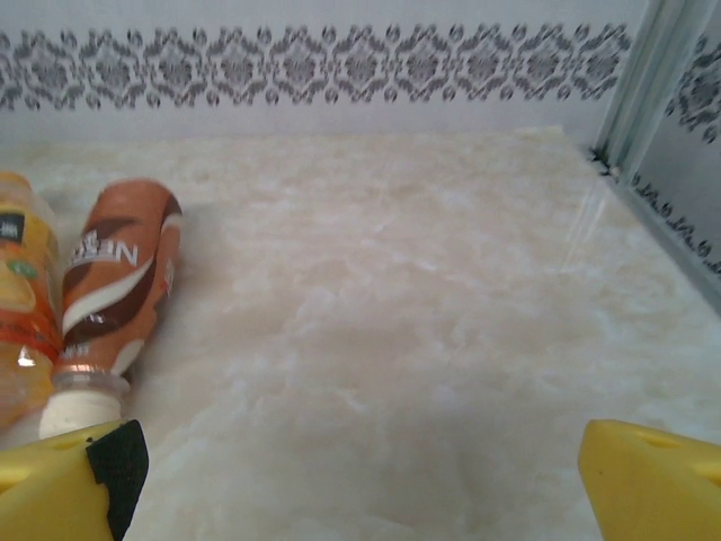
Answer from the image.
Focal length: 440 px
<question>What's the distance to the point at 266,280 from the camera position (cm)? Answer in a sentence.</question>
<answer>The camera sees the point at 266,280 at a depth of 30.7 centimetres.</answer>
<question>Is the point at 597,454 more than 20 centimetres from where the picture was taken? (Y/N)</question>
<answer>N</answer>
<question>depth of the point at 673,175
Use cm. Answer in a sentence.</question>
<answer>In this image, the depth of the point at 673,175 is roughly 41.8 centimetres.</answer>
